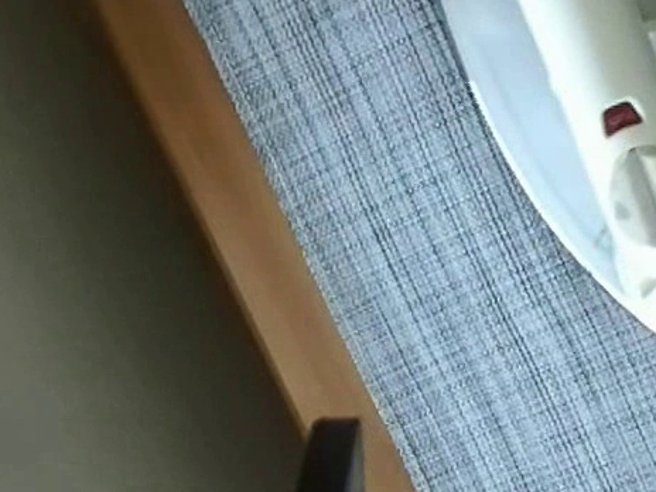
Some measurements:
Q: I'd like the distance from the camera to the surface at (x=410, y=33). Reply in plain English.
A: 45.1 cm or so.
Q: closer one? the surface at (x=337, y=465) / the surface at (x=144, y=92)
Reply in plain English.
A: The surface at (x=337, y=465) is in front.
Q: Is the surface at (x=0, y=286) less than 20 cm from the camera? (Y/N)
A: N.
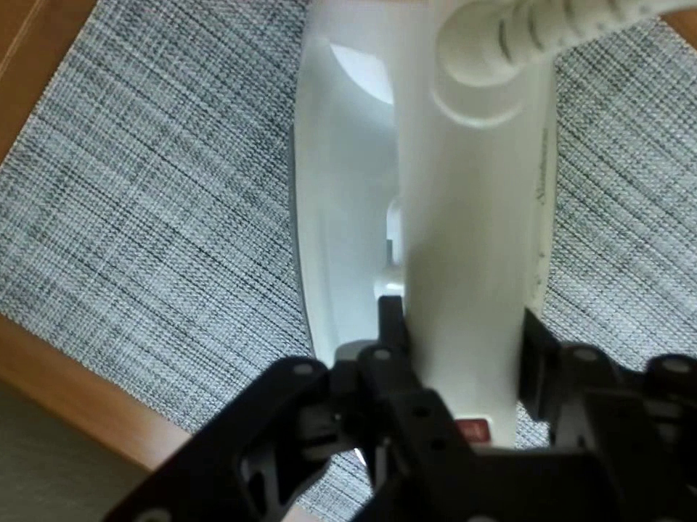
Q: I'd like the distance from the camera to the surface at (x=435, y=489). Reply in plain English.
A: 7.6 cm or so.
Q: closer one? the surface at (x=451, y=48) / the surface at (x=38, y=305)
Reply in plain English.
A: The surface at (x=451, y=48) is in front.
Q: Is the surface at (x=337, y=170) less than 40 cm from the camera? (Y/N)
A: Y.
